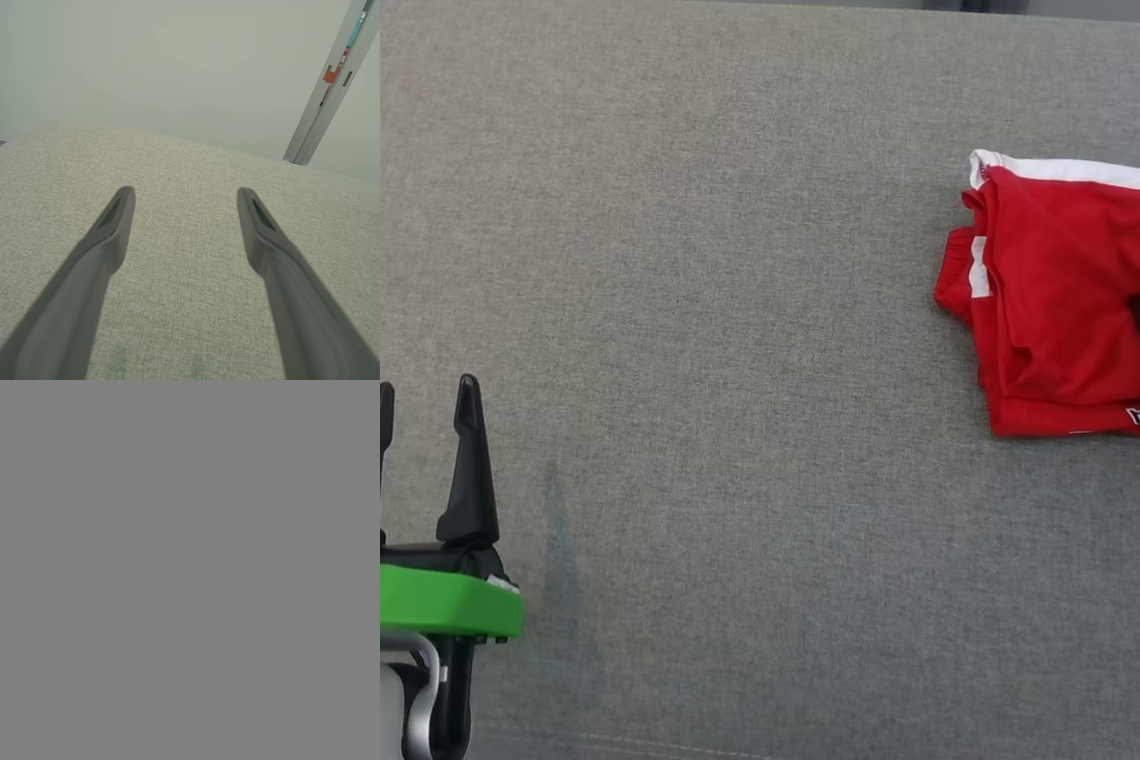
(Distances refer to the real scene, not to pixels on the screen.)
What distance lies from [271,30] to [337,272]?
0.553 meters

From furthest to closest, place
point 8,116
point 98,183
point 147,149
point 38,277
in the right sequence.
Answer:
point 8,116, point 147,149, point 98,183, point 38,277

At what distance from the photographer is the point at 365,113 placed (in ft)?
2.154

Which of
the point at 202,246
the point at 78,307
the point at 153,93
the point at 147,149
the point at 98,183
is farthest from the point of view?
the point at 153,93

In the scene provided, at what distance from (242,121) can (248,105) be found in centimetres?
4.7

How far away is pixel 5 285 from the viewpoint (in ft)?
0.587

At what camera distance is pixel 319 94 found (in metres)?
0.645

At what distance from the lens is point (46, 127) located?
41.5 cm

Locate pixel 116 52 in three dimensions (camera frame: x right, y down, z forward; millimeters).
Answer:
(-188, -353, 639)

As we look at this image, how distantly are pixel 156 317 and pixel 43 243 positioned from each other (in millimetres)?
114

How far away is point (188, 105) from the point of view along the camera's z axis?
0.696 m

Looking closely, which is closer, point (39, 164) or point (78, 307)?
point (78, 307)

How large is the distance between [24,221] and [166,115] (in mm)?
552

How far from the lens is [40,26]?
620 mm

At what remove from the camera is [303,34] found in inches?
22.63

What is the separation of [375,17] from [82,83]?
28.36 inches

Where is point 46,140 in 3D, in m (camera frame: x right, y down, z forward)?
(-0.207, -0.071, 0.359)

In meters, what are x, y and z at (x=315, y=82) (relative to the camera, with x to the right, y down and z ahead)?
(0.306, -0.264, 0.628)

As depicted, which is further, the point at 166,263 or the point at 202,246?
the point at 202,246

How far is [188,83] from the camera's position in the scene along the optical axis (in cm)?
66.4

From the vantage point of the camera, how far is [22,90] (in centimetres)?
72.4

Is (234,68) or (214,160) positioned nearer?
(214,160)

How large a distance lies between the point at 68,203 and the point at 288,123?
24.22 inches
